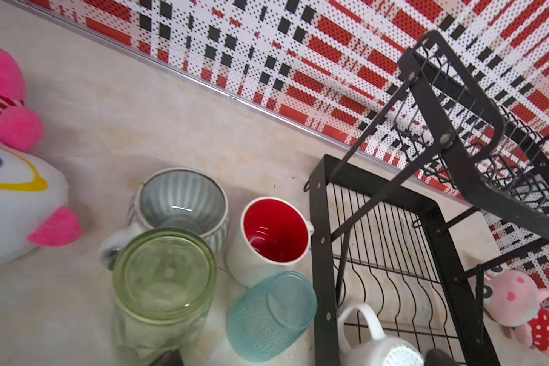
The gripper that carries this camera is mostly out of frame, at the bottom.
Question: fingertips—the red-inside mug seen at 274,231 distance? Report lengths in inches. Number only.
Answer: 9.9

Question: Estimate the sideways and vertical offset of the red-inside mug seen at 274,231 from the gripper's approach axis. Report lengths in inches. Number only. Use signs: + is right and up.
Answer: -1.4, -3.1

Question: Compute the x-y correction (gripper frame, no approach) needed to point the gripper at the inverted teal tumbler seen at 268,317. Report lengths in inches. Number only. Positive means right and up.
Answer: -1.1, -3.3

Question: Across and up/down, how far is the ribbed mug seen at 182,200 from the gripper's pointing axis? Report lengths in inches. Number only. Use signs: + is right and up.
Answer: -5.4, -1.0

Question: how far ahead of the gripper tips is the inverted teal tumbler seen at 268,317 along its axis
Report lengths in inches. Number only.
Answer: 4.0

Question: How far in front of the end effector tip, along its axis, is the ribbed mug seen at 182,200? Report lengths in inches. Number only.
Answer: 8.3

